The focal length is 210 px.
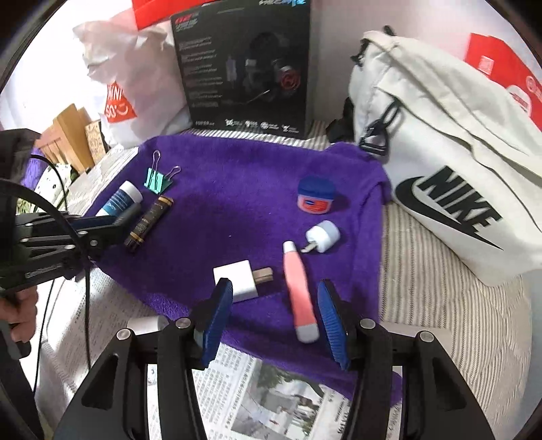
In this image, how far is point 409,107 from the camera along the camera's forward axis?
0.471 ft

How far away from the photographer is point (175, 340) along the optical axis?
0.208 feet

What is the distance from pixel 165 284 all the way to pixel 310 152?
20.9 cm

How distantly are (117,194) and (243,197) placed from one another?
0.160 m

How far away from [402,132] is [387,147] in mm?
25

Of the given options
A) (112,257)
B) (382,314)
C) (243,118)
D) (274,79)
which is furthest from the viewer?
(243,118)

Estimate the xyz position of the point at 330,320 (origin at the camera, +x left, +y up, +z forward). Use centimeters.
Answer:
(-2.6, -4.2, 8.9)

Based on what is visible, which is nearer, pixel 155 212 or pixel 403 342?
pixel 403 342

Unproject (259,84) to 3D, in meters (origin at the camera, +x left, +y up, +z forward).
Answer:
(0.023, 0.209, 0.243)

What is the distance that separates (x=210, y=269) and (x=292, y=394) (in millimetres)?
130

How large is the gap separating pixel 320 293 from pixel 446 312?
0.538 feet

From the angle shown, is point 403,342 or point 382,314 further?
point 382,314

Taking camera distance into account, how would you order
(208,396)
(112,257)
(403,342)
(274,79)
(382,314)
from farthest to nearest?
(274,79) > (112,257) > (382,314) > (208,396) > (403,342)

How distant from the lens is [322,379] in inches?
4.50

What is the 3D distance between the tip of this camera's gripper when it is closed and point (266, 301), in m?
0.044

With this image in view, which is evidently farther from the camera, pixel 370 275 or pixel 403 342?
pixel 370 275

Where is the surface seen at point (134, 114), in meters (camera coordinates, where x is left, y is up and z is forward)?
(0.236, 0.193, 0.248)

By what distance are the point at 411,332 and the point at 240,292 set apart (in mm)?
153

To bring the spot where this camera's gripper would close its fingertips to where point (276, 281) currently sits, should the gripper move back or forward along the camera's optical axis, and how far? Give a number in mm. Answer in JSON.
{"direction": "forward", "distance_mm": 46}

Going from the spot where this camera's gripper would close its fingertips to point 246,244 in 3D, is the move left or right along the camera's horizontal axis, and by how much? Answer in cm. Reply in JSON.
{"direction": "left", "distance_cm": 2.9}

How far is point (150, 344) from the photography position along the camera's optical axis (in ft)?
0.213

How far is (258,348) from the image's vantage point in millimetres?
116

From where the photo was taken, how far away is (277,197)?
229 mm

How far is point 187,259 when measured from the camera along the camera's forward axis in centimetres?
18.9

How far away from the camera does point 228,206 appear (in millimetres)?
224

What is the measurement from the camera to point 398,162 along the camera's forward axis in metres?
0.179

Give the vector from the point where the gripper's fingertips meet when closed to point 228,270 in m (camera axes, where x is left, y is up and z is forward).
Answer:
(0.037, 0.006, 0.024)
